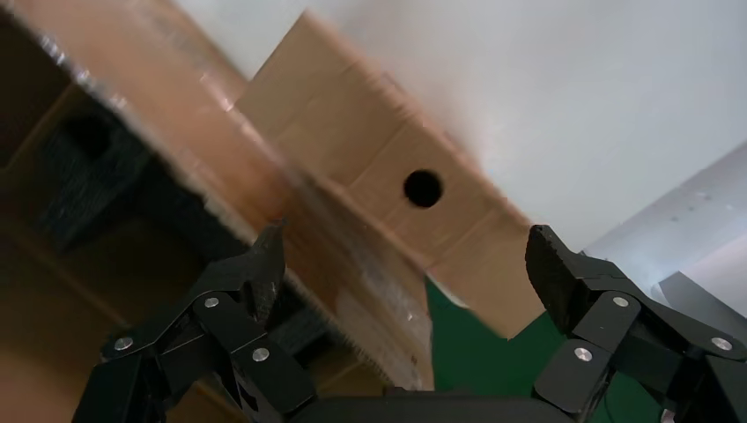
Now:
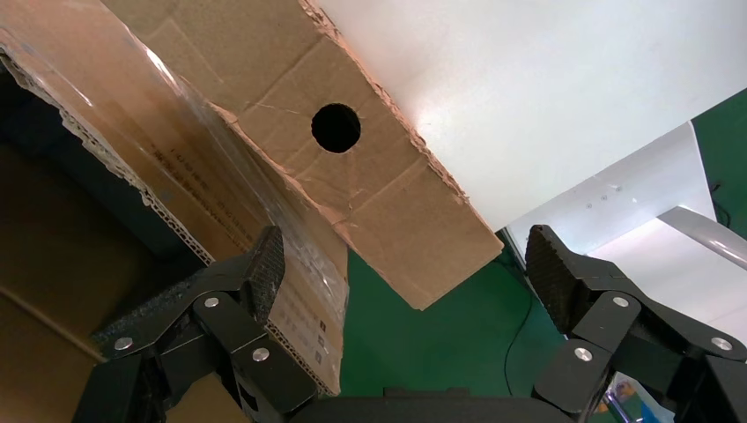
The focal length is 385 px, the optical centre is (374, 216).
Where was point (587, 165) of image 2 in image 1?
[661, 181]
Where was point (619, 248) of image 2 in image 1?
[718, 260]
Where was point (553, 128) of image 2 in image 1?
[619, 149]
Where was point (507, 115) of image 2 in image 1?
[569, 143]
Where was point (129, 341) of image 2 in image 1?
on the gripper
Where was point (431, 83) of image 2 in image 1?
[490, 124]
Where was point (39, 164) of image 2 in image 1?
[162, 232]
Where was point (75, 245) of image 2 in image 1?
hidden
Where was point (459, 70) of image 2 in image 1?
[515, 110]
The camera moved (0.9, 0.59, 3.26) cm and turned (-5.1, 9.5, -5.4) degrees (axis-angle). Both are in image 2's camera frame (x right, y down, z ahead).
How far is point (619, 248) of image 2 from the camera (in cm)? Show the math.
Match in image 1: (718, 260)
Lens distortion: small
Corrected for the turn = (718, 260) rotated by (5.1, -9.5, 5.4) degrees = (612, 248)
Shift in x = 612 - 619 = -7 px, too small to triangulate
Depth ≈ 85.4 cm
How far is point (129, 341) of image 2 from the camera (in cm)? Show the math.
Match in image 1: it moves with the camera, so can't triangulate
Depth ≈ 9.3 cm
